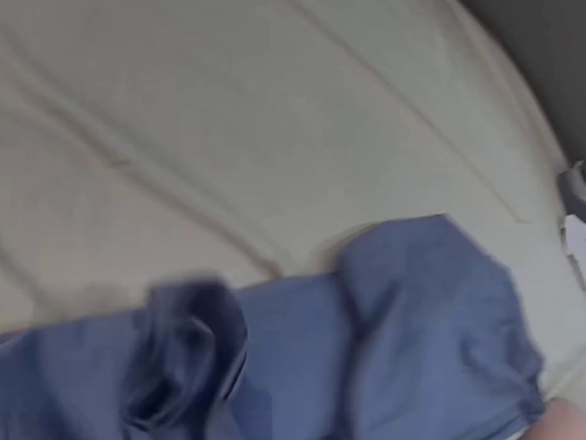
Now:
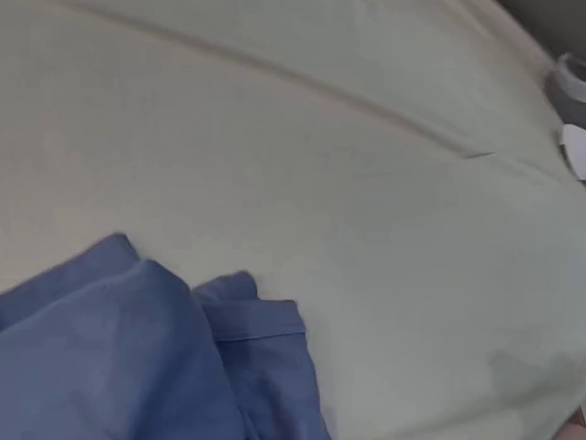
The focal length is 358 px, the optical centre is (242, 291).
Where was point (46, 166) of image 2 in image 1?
[303, 125]
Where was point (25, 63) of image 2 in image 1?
[252, 21]
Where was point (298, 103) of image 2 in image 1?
[443, 152]
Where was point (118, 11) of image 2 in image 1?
[317, 14]
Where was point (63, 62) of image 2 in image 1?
[290, 40]
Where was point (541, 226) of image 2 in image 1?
[547, 276]
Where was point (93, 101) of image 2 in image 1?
[326, 89]
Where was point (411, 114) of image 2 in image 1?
[494, 182]
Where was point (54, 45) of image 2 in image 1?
[274, 18]
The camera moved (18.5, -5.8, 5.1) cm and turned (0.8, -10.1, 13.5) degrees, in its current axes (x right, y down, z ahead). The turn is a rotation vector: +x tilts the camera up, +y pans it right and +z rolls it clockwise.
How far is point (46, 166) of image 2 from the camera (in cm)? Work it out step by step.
Same point in image 1: (303, 125)
Lens distortion: too large to triangulate
Estimated depth ≈ 19.7 cm
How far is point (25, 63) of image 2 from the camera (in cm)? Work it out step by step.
Same point in image 1: (252, 21)
Lens distortion: too large to triangulate
Estimated depth ≈ 23.0 cm
